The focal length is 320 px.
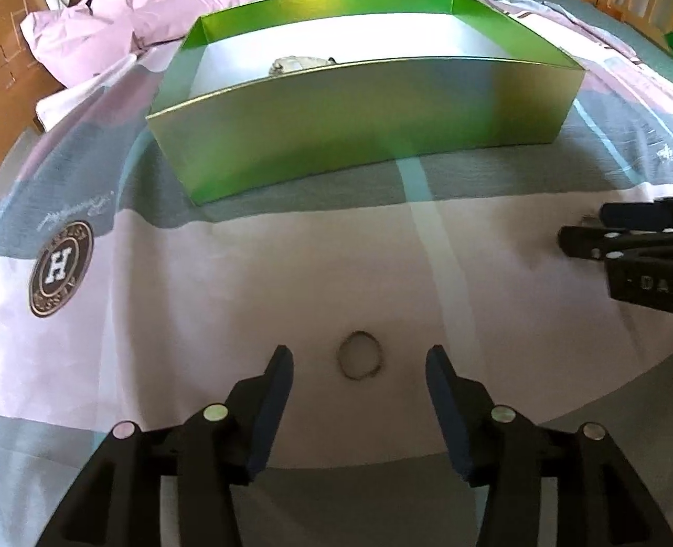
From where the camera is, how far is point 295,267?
16.3 centimetres

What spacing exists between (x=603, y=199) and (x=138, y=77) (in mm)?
507

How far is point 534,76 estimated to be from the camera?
14.4 centimetres

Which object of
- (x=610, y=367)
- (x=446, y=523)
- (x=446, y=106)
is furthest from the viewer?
(x=446, y=106)

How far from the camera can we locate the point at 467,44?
0.848 feet

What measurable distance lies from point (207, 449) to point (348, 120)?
16.2cm

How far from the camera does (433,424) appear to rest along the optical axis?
0.122m

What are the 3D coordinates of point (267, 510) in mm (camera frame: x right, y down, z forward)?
(-31, 100, 107)

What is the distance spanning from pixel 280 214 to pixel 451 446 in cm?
14.7

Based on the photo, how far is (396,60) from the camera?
13.2cm

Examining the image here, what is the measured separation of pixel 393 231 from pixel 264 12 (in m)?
0.265

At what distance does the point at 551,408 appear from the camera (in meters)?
0.117

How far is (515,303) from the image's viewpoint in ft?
0.474

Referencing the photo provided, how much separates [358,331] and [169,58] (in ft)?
1.478

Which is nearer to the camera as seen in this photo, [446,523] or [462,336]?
[446,523]

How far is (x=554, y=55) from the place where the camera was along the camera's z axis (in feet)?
0.522

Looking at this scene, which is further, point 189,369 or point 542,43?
point 542,43

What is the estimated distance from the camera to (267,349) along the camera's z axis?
0.471ft

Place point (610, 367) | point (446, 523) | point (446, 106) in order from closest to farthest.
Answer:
point (446, 523) < point (610, 367) < point (446, 106)

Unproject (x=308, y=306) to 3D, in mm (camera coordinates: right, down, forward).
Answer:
(-13, 16, 153)

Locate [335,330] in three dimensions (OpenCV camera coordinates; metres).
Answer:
(0.000, 0.026, 0.146)

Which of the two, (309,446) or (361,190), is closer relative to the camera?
(309,446)

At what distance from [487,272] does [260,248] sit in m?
0.120
